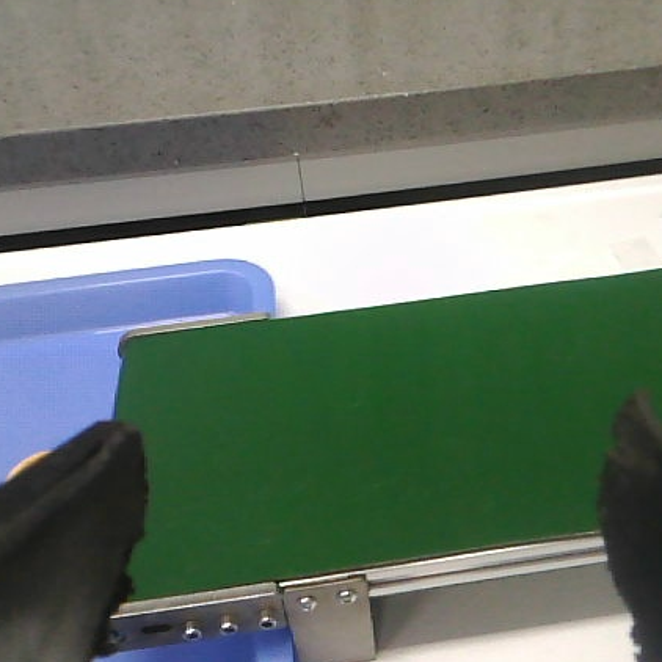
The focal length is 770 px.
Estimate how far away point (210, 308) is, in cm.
51.1
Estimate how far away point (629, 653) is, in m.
0.338
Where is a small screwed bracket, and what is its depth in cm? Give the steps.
Pixel: (328, 614)
Endpoints: (291, 628), (371, 614)
Apparent size = √((371 − 291)² + (628 − 614)²) = 81 px
True size ≈ 3.3 cm
Distance = focal length × true size ÷ apparent size = 770 × 3.3 ÷ 81 = 31.4 cm
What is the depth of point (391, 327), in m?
0.403
